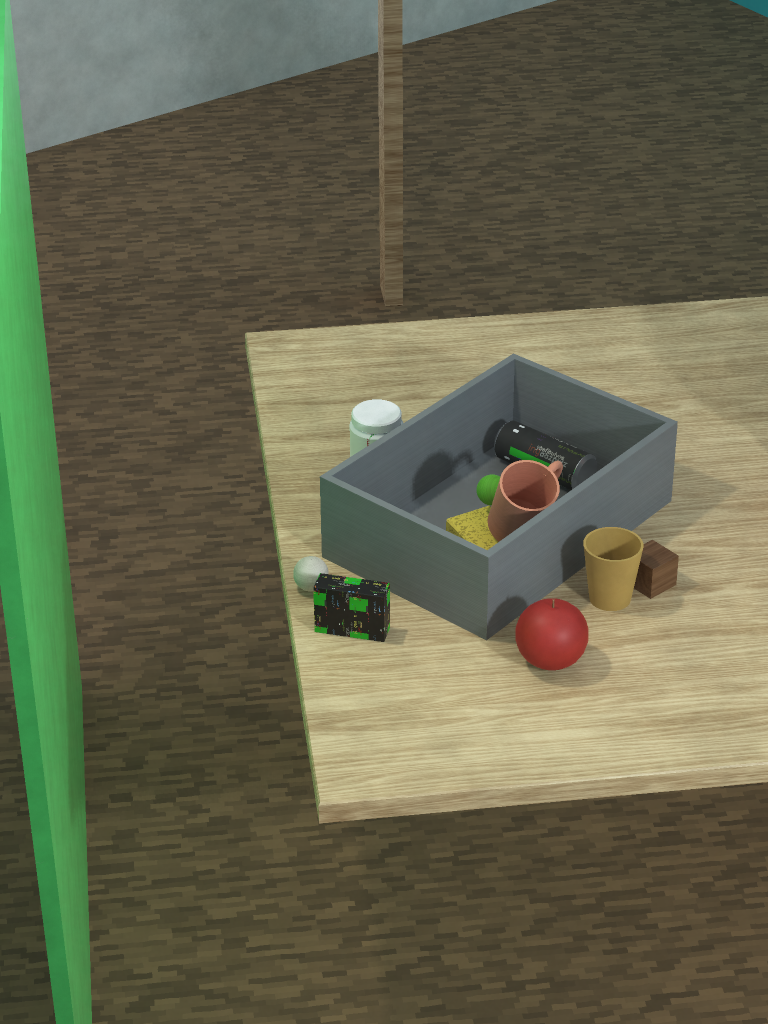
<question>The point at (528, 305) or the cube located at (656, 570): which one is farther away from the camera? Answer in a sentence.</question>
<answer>Given the point at (528, 305) and the cube located at (656, 570), the farther one from the lens is the point at (528, 305).</answer>
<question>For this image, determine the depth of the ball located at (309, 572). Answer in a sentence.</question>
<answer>The ball located at (309, 572) lies at roughly 271 cm from the camera.</answer>
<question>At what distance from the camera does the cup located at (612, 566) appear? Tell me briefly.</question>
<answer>The cup located at (612, 566) sits 265 cm from the camera.</answer>
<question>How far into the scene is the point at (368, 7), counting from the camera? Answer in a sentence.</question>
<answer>The camera is separated from the point at (368, 7) by 558 cm.</answer>
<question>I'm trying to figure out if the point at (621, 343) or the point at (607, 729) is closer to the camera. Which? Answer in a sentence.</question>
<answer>Of the point at (621, 343) and the point at (607, 729), the camera is closer to the point at (607, 729).</answer>
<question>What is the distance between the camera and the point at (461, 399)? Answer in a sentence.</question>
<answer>The z-distance from the camera to the point at (461, 399) is 289 cm.</answer>
